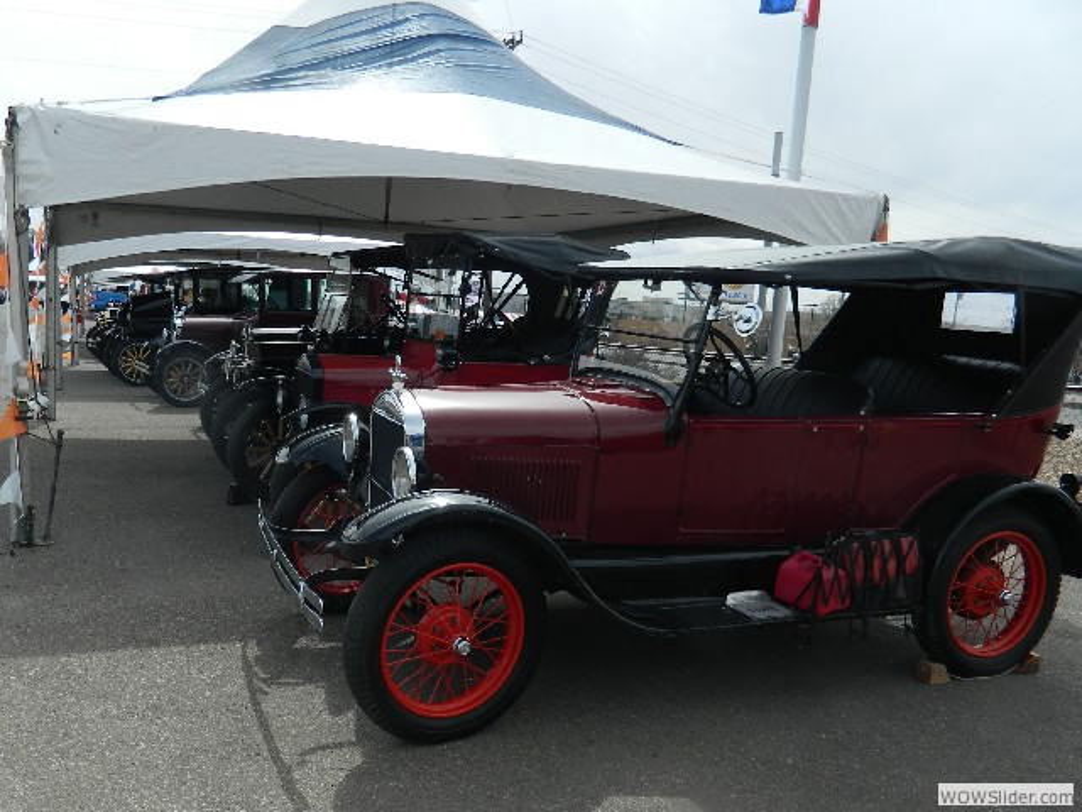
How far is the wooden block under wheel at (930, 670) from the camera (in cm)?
383.6
